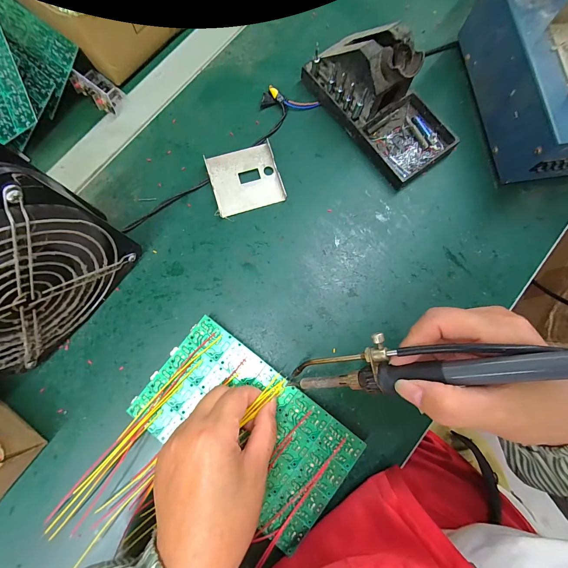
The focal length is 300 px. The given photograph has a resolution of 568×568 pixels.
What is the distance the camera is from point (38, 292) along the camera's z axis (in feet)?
0.70

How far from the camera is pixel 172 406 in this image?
0.26 metres

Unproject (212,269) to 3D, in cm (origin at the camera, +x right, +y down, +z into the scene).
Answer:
(-7.0, -1.4, 29.4)

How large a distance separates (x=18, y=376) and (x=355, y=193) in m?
0.36

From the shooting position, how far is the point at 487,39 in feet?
0.99

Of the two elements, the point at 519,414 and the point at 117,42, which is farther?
the point at 117,42

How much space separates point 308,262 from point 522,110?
9.24 inches

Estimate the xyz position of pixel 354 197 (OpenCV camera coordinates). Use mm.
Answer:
(72, -88, 306)

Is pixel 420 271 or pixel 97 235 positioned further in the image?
pixel 420 271

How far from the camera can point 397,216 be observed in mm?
304

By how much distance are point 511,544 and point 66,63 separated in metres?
0.54

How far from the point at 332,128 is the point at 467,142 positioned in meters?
0.15

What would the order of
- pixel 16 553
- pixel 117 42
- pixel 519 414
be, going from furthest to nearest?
pixel 117 42 > pixel 16 553 > pixel 519 414

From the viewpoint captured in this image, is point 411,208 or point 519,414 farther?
point 411,208

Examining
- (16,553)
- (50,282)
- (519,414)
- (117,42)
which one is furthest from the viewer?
(117,42)

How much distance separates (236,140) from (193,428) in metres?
0.28

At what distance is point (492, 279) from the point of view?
11.46 inches

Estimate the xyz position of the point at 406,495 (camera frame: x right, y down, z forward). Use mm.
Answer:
(87, 151, 215)

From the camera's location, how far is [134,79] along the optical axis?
0.34 m

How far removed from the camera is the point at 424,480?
0.30 metres

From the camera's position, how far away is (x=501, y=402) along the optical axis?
0.16 m

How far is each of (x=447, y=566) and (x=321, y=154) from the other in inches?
13.39

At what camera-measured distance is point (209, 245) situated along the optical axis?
298 millimetres
